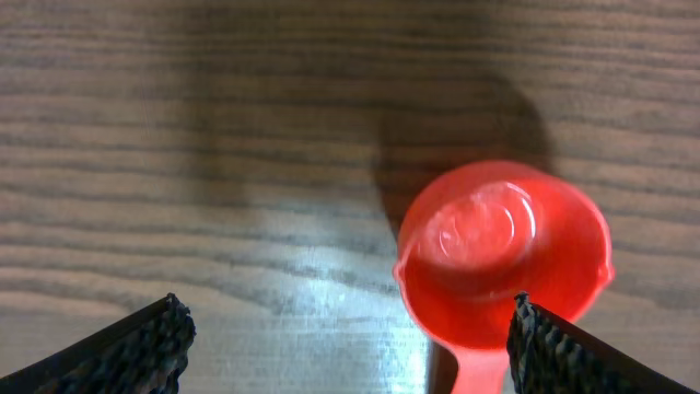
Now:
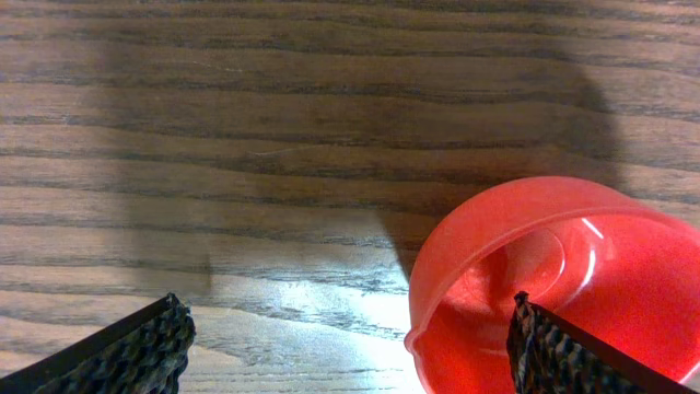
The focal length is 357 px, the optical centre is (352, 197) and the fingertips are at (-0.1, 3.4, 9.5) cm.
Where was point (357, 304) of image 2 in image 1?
[359, 264]
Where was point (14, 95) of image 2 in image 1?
[120, 107]
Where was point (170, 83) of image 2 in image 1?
[229, 99]
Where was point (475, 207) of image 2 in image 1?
[443, 186]
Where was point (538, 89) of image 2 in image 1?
[488, 103]
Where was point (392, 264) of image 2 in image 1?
[386, 233]
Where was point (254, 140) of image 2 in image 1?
[286, 139]
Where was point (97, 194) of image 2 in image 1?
[171, 179]
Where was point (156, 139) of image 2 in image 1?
[217, 139]
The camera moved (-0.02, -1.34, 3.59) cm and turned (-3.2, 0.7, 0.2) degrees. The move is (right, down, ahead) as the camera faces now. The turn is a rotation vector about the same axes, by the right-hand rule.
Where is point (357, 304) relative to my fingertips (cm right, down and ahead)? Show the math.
Match in image 1: (359, 264)
Lens distortion: small
With the camera's turn undone = (359, 264) rotated by (3.2, -0.7, -0.2) degrees = (355, 244)
Disparity in y = 244 - 304 = -60 px
Pixels from centre = 244 - 197 = 47 px
Depth = (focal length × move down - pixels from centre × move ahead) / disparity = (357 × (-1.34) - 47 × 3.59) / (-60) = (-478.38 - 168.73) / (-60) = -647.11 / (-60) = 10.8 cm
Right of the camera = (x - centre x) × depth / focal length = (357 - 352) × 10.8 / 357 = 0.2 cm
Down from the camera = (y - centre y) × depth / focal length = (304 - 197) × 10.8 / 357 = 3.2 cm
Offset = (right, down, depth) - fingertips = (0.2, 3.2, 10.8) - (-0.1, 3.4, 9.5) = (0.3, -0.2, 1.3) cm
Between the fingers? maybe
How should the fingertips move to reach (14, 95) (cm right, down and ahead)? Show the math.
Match in image 1: (120, 107)
Lens distortion: small
With the camera's turn undone = (120, 107) rotated by (3.2, -0.7, -0.2) degrees = (110, 85)
Disparity in x = 110 - 14 = 96 px
Pixels from centre = 110 - 352 = -242 px
Depth = (focal length × move right - pixels from centre × move ahead) / disparity = (357 × (-0.02) - (-242) × 3.59) / 96 = (-7.14 - (-868.78)) / 96 = 861.64 / 96 = 9.0 cm
Right of the camera = (x - centre x) × depth / focal length = (14 - 352) × 9.0 / 357 = -8.5 cm
Down from the camera = (y - centre y) × depth / focal length = (95 - 197) × 9.0 / 357 = -2.6 cm
Offset = (right, down, depth) - fingertips = (-8.5, -2.6, 9.0) - (-0.1, 3.4, 9.5) = (-8.4, -6.0, -0.5) cm
Between the fingers? no
